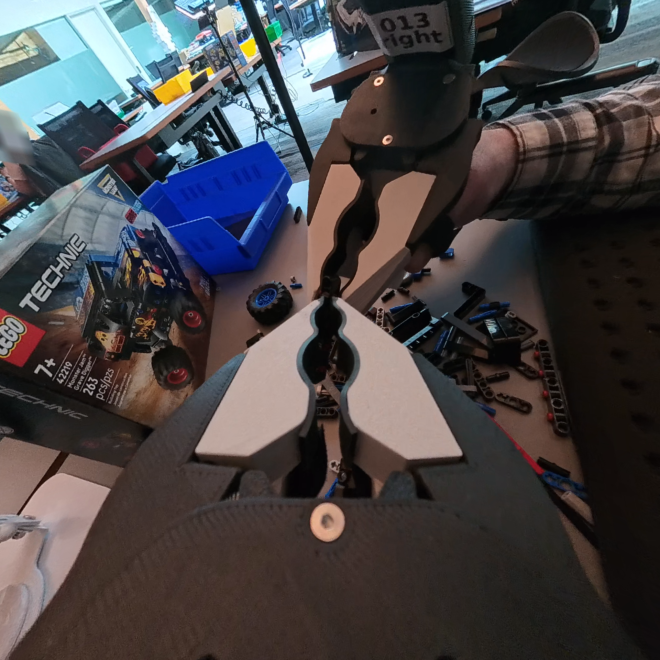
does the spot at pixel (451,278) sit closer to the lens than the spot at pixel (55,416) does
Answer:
no
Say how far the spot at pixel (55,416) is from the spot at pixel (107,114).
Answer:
175.2 inches
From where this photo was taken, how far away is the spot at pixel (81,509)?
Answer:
11.0 inches
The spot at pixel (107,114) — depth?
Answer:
122.0 inches
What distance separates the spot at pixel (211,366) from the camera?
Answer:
13.4 inches
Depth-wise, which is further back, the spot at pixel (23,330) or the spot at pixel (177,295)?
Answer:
the spot at pixel (177,295)
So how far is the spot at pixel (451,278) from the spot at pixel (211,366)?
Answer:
11.6 inches
